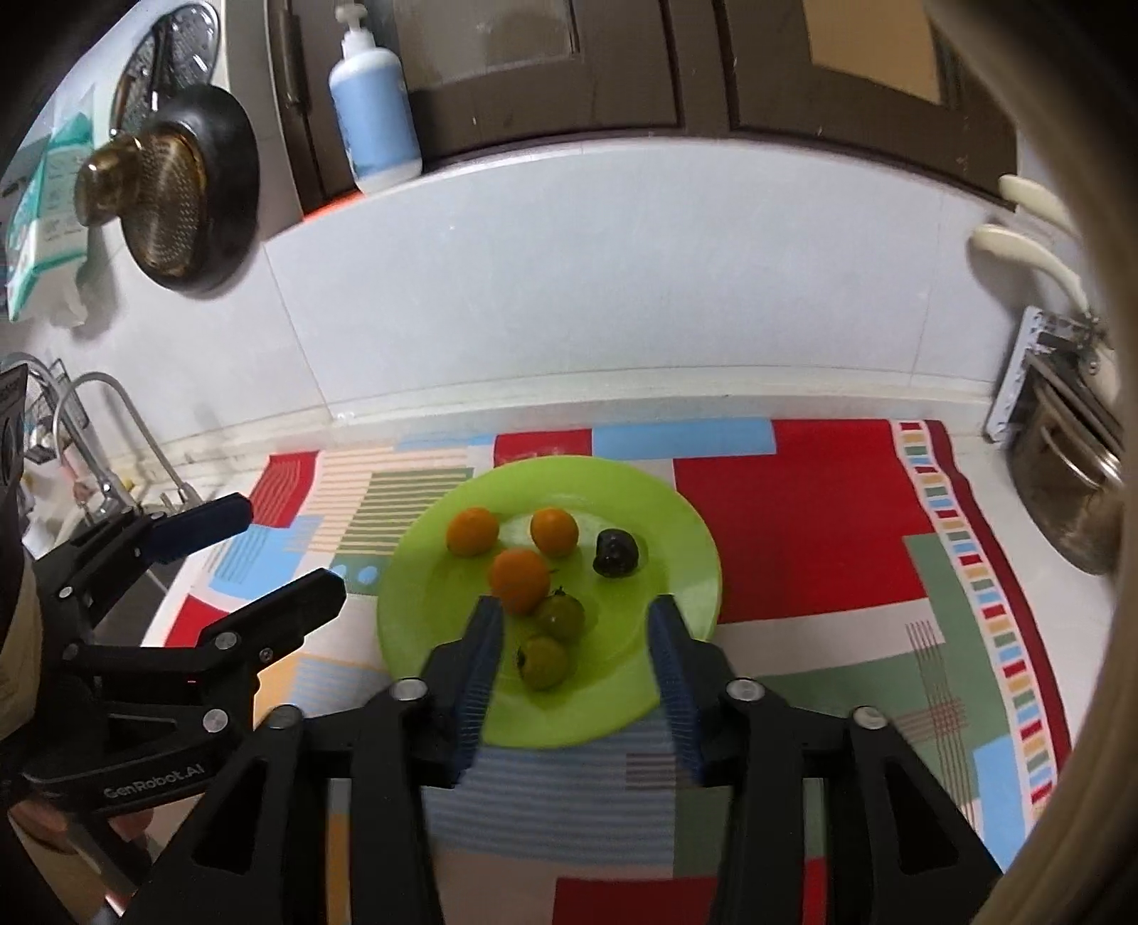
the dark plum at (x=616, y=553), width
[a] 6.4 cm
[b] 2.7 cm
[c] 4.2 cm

b

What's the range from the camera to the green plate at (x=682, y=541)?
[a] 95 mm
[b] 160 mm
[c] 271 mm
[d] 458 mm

c

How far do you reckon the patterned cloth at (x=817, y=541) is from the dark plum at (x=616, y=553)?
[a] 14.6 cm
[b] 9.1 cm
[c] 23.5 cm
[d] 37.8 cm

a

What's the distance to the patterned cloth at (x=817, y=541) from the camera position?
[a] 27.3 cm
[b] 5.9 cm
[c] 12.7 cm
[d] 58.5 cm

a

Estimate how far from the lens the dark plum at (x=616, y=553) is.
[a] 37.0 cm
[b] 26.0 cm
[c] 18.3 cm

b

